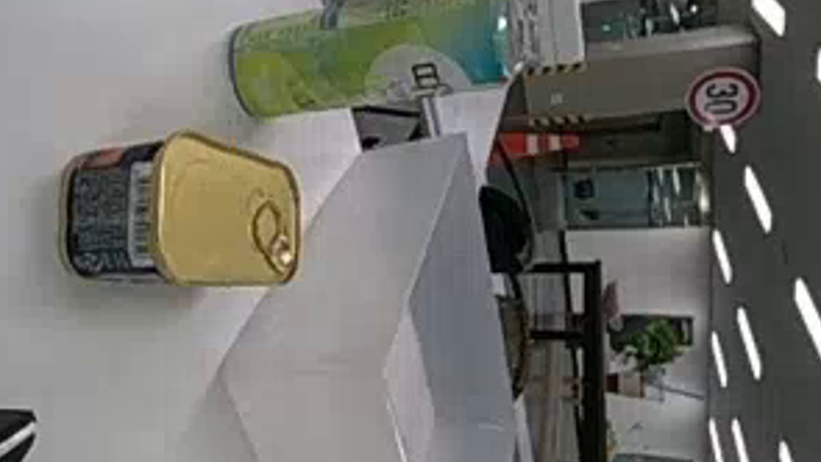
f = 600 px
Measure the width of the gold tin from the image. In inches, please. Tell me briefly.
About 2.1 inches across.
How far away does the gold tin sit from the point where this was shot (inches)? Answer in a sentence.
Its depth is about 8.5 inches.
